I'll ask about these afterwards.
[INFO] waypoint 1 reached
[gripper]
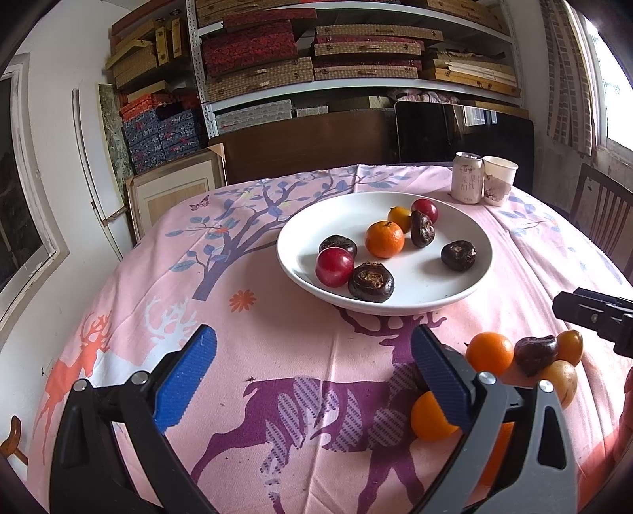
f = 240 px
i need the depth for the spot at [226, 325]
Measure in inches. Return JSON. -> {"value_in": 9.0}
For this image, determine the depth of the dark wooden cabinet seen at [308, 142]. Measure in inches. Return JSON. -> {"value_in": 42.5}
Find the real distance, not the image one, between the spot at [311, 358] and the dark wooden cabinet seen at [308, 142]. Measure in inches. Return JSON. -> {"value_in": 43.5}
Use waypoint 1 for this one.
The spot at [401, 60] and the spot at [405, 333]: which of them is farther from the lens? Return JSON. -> {"value": "spot at [401, 60]"}
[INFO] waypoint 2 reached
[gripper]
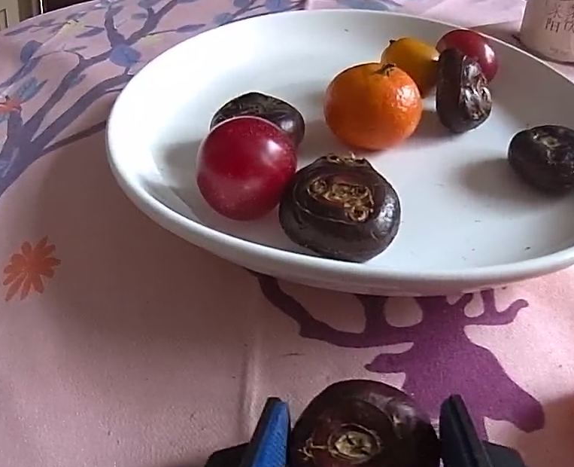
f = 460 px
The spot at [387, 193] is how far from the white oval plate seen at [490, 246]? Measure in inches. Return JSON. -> {"value_in": 1.9}
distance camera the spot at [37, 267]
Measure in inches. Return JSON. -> {"value_in": 7.3}
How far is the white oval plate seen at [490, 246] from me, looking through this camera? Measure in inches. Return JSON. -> {"value_in": 6.6}
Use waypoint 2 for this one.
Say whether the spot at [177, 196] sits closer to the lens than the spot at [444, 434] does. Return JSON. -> {"value": false}
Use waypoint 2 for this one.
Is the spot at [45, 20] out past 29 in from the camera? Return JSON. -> {"value": false}
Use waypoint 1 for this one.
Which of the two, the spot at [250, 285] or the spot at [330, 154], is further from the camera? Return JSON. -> {"value": "spot at [330, 154]"}
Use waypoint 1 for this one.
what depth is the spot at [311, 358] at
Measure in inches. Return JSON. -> {"value_in": 7.5}
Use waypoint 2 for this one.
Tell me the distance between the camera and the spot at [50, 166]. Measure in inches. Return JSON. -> {"value_in": 9.5}
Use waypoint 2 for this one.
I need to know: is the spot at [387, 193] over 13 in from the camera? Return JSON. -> {"value": false}
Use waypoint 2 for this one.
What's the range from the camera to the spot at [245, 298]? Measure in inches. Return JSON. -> {"value_in": 6.6}
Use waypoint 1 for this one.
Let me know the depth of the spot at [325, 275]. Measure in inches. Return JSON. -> {"value_in": 9.0}
